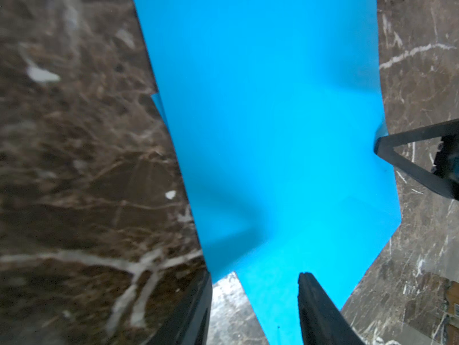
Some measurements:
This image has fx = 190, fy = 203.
What is the remaining forward travel for the fingers to reach the blue sheet at <266, 70>, in centimeters? No need to be exact. Reply in plain English.
=> 6 centimeters in the pointing direction.
Is the robot's tool lined up with the blue sheet at <266, 70>, allowing 4.5 centimeters of error? Write 1 for yes and 0 for no.
=> 0
